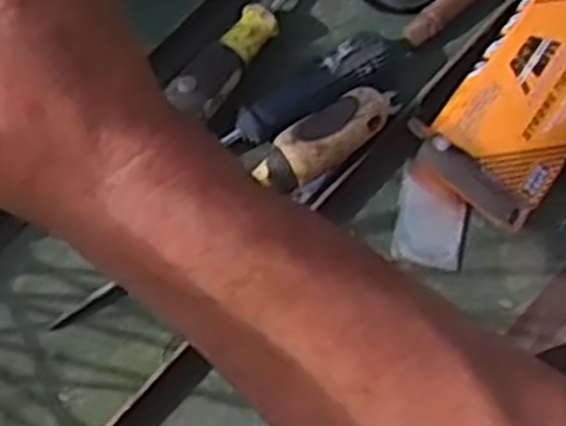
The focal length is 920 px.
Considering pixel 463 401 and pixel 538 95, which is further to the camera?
pixel 538 95

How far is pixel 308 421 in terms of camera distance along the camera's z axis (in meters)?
0.247

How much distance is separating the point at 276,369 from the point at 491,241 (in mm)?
326

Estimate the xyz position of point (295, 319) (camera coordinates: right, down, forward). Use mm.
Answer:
(3, 26, 224)

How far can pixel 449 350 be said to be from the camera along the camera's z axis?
24.0 centimetres

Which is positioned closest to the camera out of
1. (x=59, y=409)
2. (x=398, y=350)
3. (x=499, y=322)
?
(x=398, y=350)

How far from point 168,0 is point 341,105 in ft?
0.364

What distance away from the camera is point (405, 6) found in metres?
0.524

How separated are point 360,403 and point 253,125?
11.21 inches

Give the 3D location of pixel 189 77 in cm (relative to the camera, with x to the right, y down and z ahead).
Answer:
(-5.0, -7.3, 48.9)

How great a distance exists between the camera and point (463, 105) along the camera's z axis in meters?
0.521

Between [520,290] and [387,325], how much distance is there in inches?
13.04

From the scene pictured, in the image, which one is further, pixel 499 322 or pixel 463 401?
pixel 499 322

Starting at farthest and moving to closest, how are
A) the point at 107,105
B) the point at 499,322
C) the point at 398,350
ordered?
the point at 499,322 → the point at 398,350 → the point at 107,105

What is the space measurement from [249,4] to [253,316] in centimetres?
31.7

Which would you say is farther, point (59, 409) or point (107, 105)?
point (59, 409)

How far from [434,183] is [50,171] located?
353 millimetres

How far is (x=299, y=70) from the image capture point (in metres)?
0.503

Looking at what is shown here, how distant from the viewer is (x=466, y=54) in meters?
0.526

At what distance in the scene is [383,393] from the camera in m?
0.232

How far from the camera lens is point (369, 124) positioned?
19.53 inches

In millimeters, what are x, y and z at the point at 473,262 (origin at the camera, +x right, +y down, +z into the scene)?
(110, 28, 536)

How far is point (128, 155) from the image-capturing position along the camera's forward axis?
20.8cm
